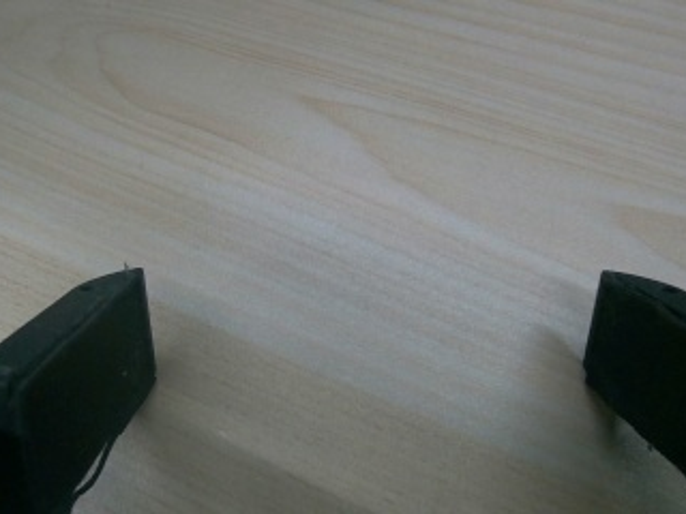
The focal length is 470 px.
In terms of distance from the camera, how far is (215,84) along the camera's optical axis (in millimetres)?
136

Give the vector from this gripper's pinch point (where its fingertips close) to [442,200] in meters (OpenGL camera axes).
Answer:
(0.020, 0.021, -0.007)

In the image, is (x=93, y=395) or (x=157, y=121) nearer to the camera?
(x=93, y=395)

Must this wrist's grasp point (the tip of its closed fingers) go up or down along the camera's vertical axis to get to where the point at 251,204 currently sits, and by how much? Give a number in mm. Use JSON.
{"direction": "up", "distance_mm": 20}

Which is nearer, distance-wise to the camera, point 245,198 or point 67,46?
point 245,198

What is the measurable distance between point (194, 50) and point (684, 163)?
0.144 m

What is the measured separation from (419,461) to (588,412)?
0.037 meters

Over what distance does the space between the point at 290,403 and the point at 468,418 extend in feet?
0.120

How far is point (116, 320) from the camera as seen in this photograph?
0.071m

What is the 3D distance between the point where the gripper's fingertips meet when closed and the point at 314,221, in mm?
20

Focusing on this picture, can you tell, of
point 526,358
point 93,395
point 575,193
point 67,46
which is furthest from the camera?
point 67,46

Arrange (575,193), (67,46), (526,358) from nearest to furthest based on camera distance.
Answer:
1. (526,358)
2. (575,193)
3. (67,46)

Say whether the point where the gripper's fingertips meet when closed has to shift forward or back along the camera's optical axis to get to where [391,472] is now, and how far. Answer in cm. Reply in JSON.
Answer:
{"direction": "back", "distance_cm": 2.2}

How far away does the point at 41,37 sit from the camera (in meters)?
0.144

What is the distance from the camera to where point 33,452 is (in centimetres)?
5.4

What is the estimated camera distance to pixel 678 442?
0.070 metres

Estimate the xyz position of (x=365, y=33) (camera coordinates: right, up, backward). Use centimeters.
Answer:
(0.7, 7.1, -14.8)

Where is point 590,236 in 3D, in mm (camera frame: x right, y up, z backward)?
(61, 5, -116)

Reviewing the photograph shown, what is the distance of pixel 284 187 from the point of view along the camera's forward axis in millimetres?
120

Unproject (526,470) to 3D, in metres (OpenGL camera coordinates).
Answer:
(0.036, -0.042, -0.092)

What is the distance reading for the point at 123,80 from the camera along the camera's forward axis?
13.6 centimetres

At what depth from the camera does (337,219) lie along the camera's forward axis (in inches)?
4.58

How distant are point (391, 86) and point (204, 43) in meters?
0.060

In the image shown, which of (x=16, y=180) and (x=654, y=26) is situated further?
(x=654, y=26)

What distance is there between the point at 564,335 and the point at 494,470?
0.034 metres

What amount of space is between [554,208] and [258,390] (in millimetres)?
85

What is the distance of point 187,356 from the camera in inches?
3.92
